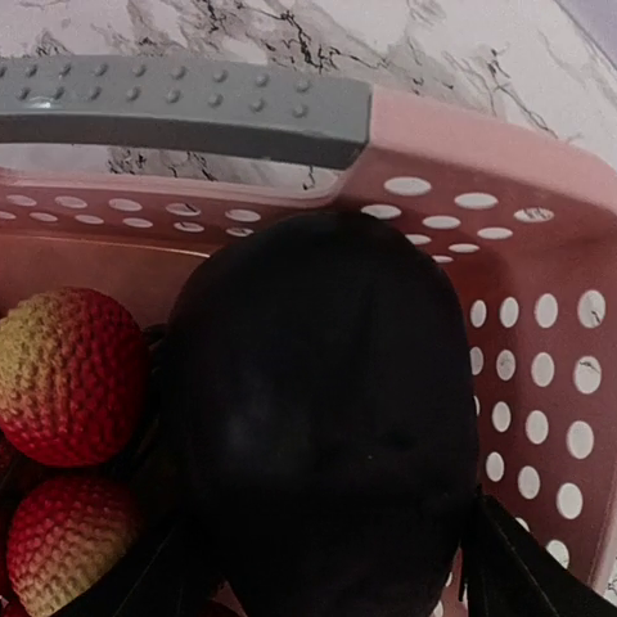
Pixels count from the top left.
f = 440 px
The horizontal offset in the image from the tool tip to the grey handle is 2.6 centimeters to the left.
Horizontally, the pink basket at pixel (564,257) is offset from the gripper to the right.
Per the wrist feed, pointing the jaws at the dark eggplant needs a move up.
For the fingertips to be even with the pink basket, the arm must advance 2.8 centimeters.
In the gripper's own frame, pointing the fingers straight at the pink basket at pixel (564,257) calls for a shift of 5.7 centimeters to the right and 5.6 centimeters up.
